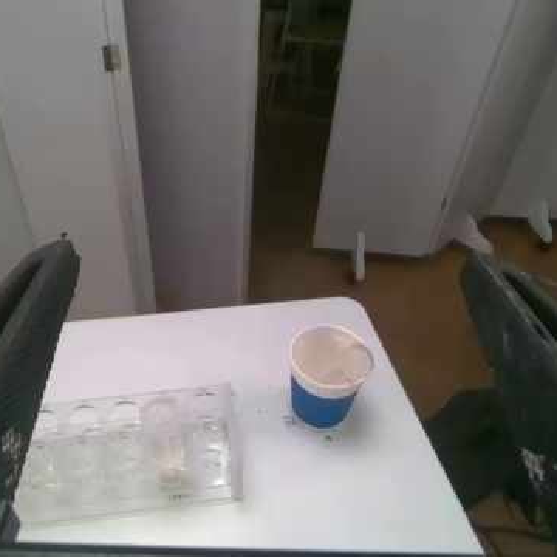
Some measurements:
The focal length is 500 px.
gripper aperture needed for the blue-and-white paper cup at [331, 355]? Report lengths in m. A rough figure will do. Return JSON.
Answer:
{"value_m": 0.07}
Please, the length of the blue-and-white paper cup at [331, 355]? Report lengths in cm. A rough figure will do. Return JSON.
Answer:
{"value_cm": 10}
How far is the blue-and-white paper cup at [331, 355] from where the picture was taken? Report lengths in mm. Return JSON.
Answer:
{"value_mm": 485}
